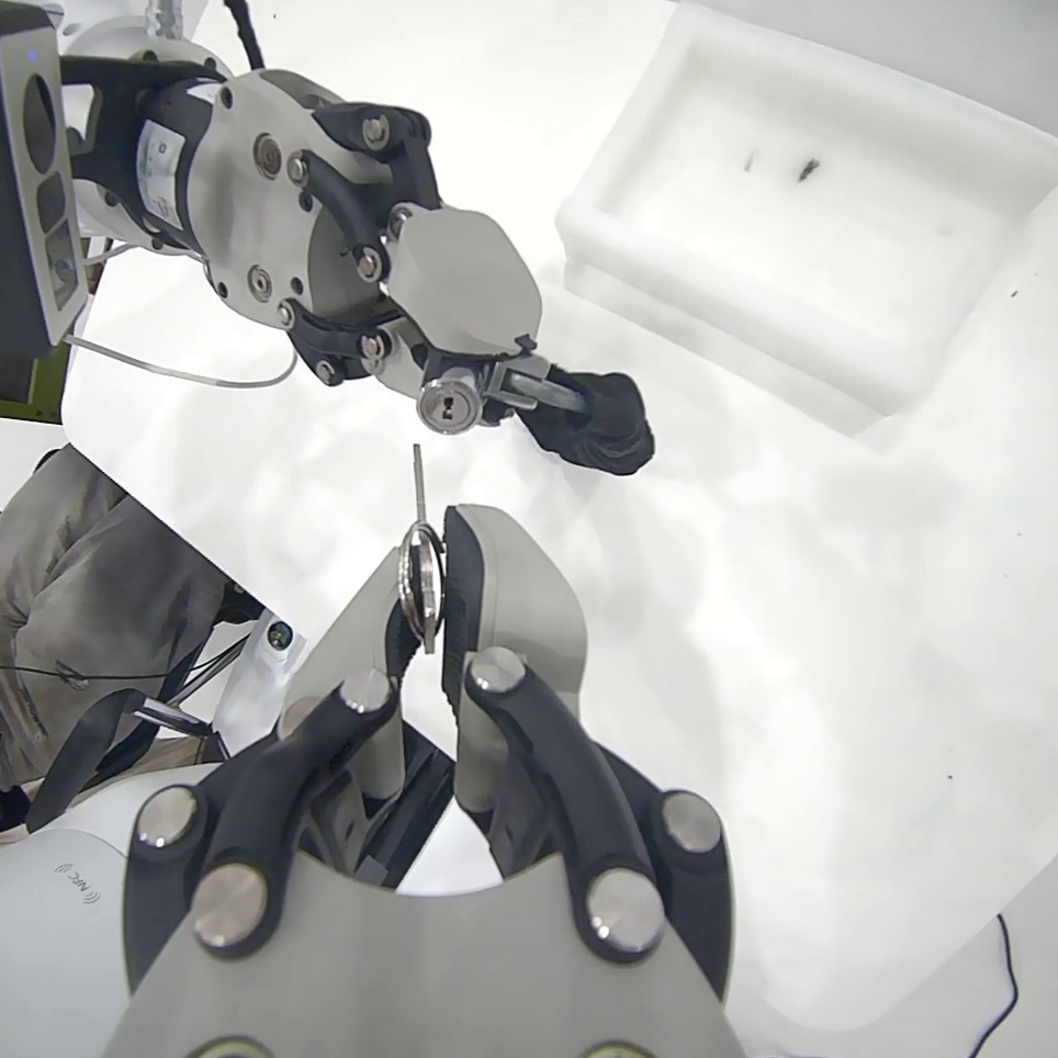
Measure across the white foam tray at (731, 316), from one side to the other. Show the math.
Physical size ≈ 20.1 cm
Opposite edges: (723, 366), (880, 67)
Size in pixels = √((880 − 723)² + (366 − 67)²) = 338 px
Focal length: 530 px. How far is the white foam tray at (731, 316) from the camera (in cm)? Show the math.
Distance from the camera = focal length × physical size / size in pixels = 530 × 20.1 / 338 = 31.5 cm
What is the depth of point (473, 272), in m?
0.150
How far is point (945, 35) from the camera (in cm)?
33.7
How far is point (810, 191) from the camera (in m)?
0.326
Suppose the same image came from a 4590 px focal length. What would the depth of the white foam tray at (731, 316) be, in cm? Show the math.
Distance from the camera = focal length × physical size / size in pixels = 4590 × 20.1 / 338 = 273.0 cm
